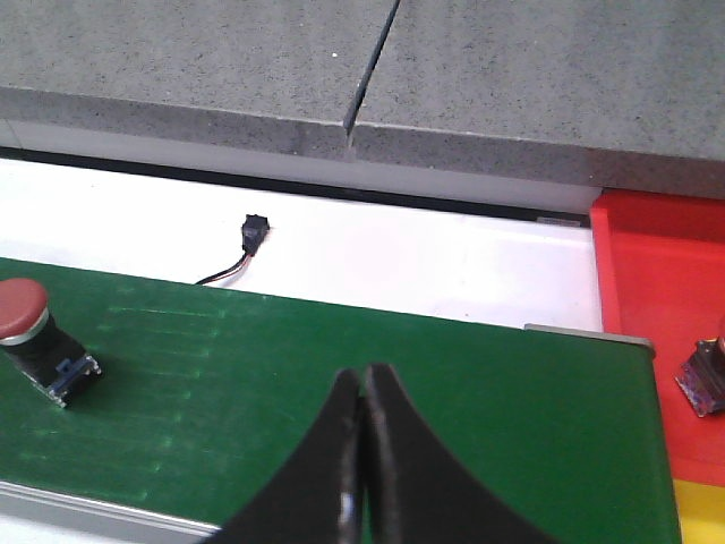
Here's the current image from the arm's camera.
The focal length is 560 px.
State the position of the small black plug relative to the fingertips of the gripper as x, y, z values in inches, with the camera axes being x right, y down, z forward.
(-3.7, -2.4, 15.0)
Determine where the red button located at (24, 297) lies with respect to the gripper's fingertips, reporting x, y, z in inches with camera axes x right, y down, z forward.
(-6.7, -0.5, 6.5)
